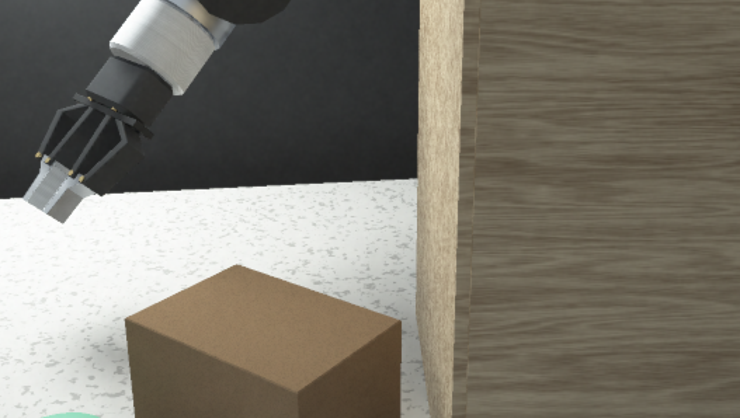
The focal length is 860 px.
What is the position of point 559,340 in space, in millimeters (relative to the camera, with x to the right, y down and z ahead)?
(95, 66, 431)

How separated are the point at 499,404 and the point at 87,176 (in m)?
0.375

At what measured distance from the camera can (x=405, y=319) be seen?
0.715 meters

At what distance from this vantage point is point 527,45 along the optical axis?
1.235 feet

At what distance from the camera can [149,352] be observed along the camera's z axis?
0.551 m

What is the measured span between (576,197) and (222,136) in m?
0.731

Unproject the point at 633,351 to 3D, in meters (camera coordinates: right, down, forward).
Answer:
(0.133, 0.072, 0.435)

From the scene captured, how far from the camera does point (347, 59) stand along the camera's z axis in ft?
3.469

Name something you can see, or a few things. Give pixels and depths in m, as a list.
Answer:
- box (267, 379): 0.489 m

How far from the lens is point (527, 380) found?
1.443ft

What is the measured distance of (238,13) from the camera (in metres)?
0.697

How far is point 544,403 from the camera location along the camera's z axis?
1.459 ft

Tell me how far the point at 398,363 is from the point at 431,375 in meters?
0.027

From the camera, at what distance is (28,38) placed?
1000 mm
